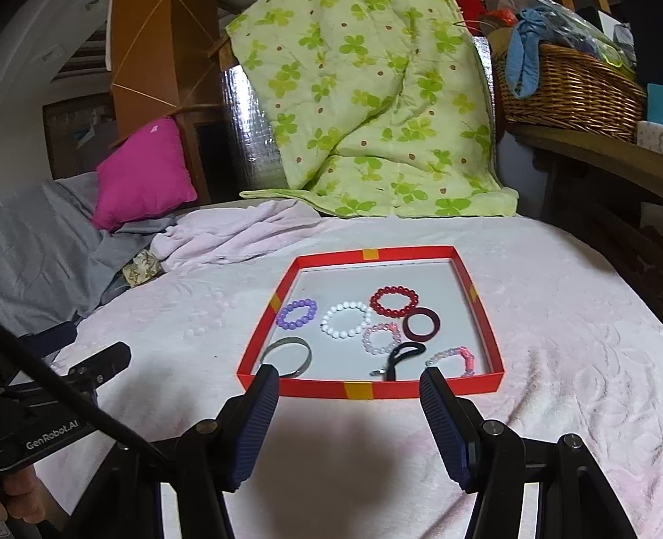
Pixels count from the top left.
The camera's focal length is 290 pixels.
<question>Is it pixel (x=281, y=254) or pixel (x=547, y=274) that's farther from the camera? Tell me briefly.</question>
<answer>Comparing pixel (x=281, y=254) with pixel (x=547, y=274), the object at greater depth is pixel (x=281, y=254).</answer>
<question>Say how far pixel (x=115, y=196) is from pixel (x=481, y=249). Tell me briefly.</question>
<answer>A string stretched from pixel (x=115, y=196) to pixel (x=481, y=249) would measure 100.9 cm.</answer>
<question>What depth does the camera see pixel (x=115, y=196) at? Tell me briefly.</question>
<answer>In camera coordinates, pixel (x=115, y=196) has a depth of 71.1 cm.</answer>
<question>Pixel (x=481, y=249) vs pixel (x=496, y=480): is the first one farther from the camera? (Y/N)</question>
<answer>Y</answer>
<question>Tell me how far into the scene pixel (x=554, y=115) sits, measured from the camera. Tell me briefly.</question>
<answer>From the lens, pixel (x=554, y=115) is about 45.4 cm away.</answer>
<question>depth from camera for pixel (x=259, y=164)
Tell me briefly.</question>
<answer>In this image, the depth of pixel (x=259, y=164) is roughly 108.4 cm.</answer>
